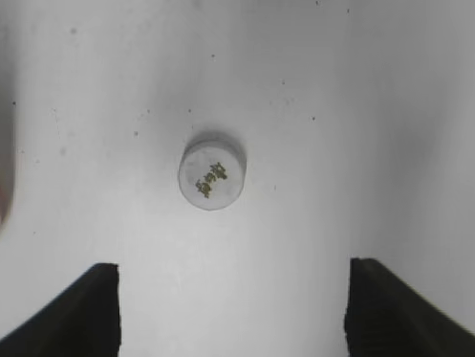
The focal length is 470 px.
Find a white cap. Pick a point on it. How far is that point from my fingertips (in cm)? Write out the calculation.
Where the fingertips would meet: pixel (236, 295), depth ≈ 12.1 cm
White cap: pixel (212, 167), depth ≈ 19.8 cm
Forward = object depth - fingertip depth = 19.8 - 12.1 = 7.7 cm
Right of the fingertips ≈ -1.1 cm
Down from the fingertips ≈ -3.8 cm
Total distance = sqrt(forward^2 + right^2 + down^2) = sqrt(7.7^2 + (-1.1)^2 + (-3.8)^2) = 8.7 cm
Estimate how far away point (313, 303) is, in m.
0.231
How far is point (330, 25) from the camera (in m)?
0.195
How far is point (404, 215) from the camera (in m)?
0.218
